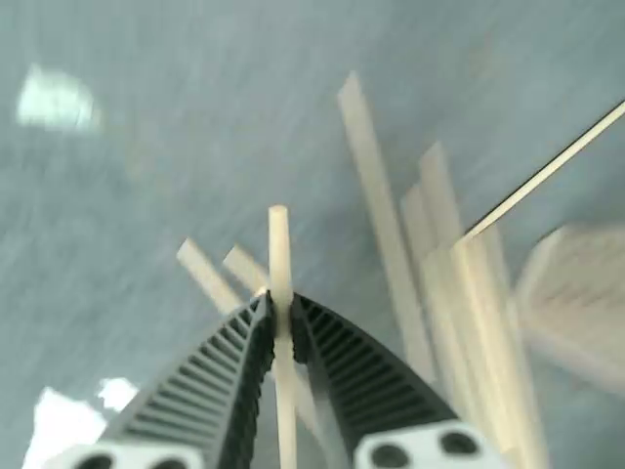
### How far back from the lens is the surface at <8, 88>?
10.0 in

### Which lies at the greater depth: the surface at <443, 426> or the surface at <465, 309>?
the surface at <465, 309>

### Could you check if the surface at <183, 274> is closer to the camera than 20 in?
yes

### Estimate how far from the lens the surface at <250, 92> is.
10.8 in

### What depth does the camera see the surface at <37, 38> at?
10.1 in

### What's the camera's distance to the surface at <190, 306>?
10.3 in

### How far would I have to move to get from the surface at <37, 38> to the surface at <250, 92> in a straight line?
4.9 in

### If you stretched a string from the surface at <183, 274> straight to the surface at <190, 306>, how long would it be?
0.8 in

